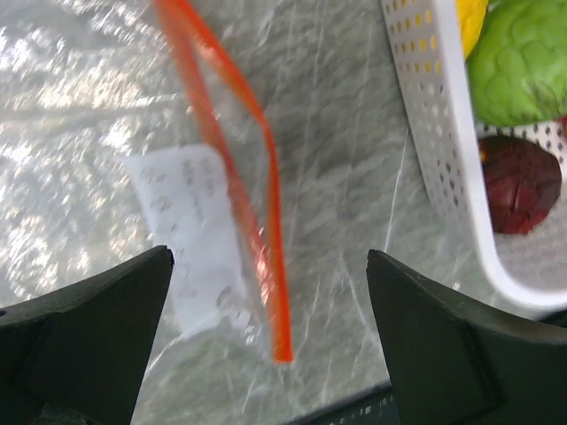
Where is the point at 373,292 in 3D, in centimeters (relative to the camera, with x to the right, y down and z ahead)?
(3.7, 3.2, 14.1)

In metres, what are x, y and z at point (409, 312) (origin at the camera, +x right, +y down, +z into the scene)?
(0.037, 0.028, 0.100)

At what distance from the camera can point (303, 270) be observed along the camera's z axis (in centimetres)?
26.3

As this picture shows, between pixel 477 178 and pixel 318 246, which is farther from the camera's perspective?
pixel 318 246

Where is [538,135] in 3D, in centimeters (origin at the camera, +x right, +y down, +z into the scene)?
(20.0, -6.2, 26.9)

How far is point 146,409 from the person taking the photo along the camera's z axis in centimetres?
27.0

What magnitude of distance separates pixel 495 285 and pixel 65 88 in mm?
265

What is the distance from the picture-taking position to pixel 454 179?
7.77 inches

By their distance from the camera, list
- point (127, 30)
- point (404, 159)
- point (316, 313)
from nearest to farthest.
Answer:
point (127, 30) → point (404, 159) → point (316, 313)

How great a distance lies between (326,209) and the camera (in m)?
0.251

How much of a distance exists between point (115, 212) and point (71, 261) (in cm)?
4.4

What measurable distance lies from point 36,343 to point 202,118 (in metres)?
0.166

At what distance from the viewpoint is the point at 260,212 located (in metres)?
0.240

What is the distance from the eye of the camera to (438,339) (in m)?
0.082

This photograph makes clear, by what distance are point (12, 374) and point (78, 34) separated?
7.27 inches

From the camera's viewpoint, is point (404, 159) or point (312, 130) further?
point (404, 159)

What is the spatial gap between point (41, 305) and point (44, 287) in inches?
6.73

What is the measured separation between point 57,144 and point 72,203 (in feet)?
0.116

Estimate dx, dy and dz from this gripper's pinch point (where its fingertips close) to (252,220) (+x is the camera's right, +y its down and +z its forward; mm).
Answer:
(-15, -13, 91)

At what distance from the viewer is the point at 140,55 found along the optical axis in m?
0.194

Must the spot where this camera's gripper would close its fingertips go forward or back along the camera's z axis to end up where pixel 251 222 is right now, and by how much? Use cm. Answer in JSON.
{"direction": "forward", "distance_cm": 9.1}

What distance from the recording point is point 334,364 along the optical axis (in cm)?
30.0

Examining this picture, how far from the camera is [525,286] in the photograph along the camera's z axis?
7.96 inches

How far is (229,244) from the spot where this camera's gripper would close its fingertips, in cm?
8.8

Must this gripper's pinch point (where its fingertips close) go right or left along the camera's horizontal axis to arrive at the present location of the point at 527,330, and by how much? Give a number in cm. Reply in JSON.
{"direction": "right", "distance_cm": 5.4}

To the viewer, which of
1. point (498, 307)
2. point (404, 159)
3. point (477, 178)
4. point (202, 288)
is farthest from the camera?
point (498, 307)

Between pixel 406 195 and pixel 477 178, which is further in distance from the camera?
pixel 406 195
